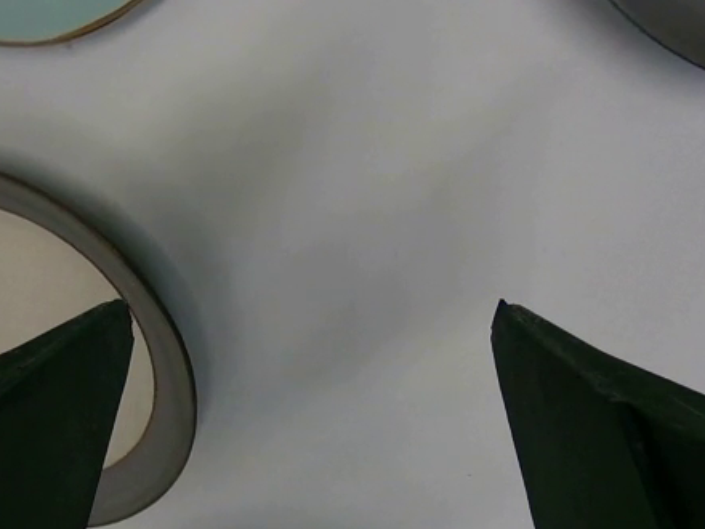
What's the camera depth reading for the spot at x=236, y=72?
It's roughly 25.0 centimetres from the lens.
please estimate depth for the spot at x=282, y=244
It's roughly 28.4 centimetres from the lens.
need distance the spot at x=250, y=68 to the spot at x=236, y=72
approx 0.6 centimetres
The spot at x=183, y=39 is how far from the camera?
24.7 centimetres or so.
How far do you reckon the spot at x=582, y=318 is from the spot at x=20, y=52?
Looks like 26.9 centimetres.
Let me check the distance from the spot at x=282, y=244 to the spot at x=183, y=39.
The distance is about 9.7 centimetres.
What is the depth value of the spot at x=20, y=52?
Looks like 26.0 centimetres.
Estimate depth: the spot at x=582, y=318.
Somewhere near 27.9 centimetres.
